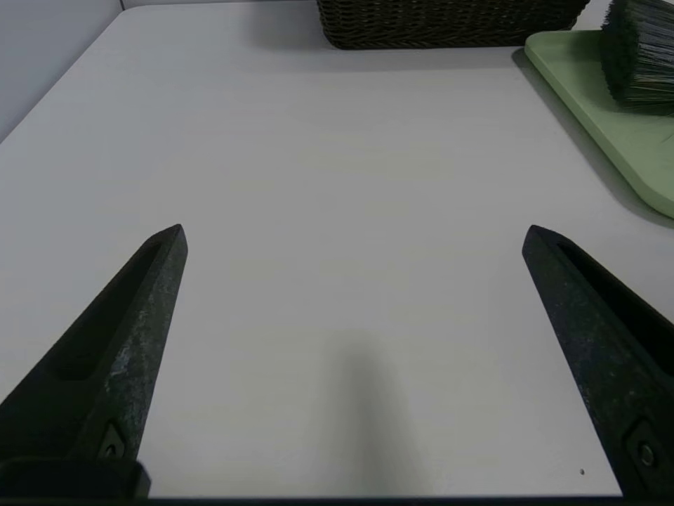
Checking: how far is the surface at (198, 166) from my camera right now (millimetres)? About 307 mm
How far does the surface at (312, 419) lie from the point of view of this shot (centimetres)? About 18.8 cm
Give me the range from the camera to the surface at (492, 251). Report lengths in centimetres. About 25.1 cm
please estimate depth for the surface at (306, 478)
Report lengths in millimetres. About 172 mm
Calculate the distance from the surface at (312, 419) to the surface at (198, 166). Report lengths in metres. About 0.194 m
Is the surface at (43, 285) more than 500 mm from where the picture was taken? No
